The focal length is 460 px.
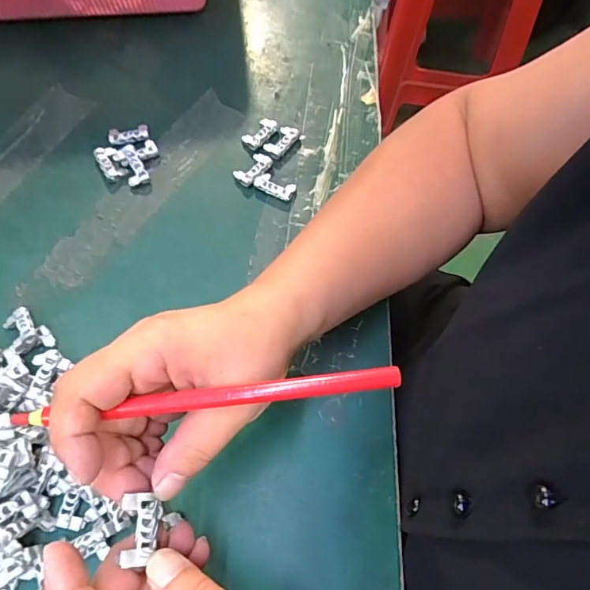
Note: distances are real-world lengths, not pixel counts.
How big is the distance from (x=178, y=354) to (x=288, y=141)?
0.791 feet

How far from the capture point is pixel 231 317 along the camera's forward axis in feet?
0.708

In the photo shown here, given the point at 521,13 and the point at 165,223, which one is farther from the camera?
the point at 521,13

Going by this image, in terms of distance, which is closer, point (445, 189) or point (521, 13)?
point (445, 189)

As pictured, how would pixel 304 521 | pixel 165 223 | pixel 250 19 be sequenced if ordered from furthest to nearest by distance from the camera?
pixel 250 19 > pixel 165 223 > pixel 304 521

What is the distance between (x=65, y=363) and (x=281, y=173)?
21.0 centimetres

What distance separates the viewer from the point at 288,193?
36.1cm

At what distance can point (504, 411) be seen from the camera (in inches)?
7.54

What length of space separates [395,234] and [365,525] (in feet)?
0.569

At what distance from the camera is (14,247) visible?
344 millimetres

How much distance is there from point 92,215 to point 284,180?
0.146 metres

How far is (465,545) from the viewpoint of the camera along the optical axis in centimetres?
18.8

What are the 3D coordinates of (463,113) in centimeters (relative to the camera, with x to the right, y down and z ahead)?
(10.9, -11.5, 30.6)

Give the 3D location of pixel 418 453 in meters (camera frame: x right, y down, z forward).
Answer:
(0.069, 0.088, 0.243)

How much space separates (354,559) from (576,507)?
0.454 feet

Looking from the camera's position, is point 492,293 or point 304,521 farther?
point 304,521

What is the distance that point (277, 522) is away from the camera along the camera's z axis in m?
0.258

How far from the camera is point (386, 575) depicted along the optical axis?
24.1 cm

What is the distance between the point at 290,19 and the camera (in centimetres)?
45.9

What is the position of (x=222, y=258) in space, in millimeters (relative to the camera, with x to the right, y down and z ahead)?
(-53, -25, 344)

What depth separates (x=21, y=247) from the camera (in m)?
0.344

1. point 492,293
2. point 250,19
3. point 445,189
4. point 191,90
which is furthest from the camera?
point 250,19

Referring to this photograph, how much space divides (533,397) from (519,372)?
0.043 feet
